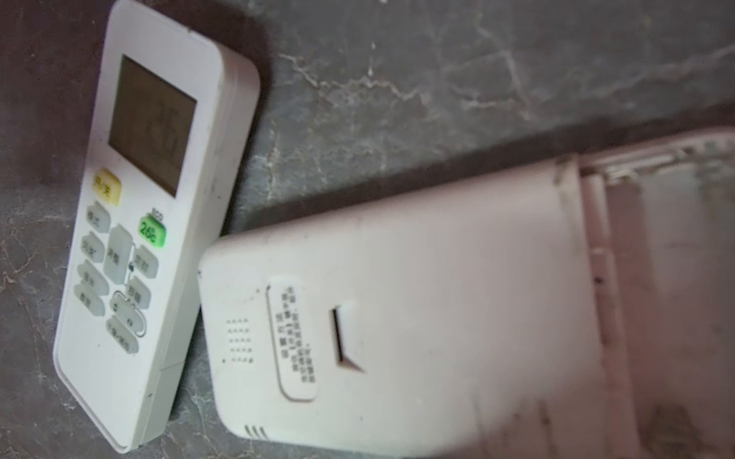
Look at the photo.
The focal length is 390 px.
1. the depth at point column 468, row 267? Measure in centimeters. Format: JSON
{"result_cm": 7.0}
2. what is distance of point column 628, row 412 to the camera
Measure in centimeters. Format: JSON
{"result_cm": 5.6}
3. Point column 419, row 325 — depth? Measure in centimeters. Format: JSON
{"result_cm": 7.6}
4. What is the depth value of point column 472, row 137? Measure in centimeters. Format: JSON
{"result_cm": 8.6}
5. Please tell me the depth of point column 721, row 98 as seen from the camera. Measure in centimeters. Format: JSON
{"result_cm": 6.1}
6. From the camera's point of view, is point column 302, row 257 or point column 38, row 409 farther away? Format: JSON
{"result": "point column 38, row 409"}
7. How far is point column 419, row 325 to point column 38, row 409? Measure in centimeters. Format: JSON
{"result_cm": 23.2}
